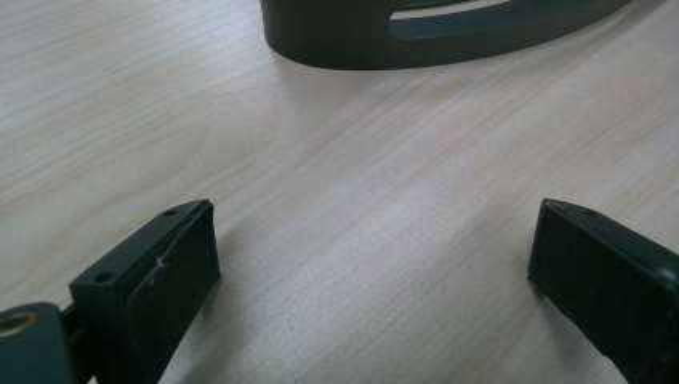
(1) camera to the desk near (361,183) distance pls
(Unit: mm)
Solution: 123 millimeters
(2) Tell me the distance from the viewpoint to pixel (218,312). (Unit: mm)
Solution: 103 millimeters
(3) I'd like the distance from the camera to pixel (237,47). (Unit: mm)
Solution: 153 millimeters
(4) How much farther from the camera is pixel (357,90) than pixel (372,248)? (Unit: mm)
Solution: 30 millimeters
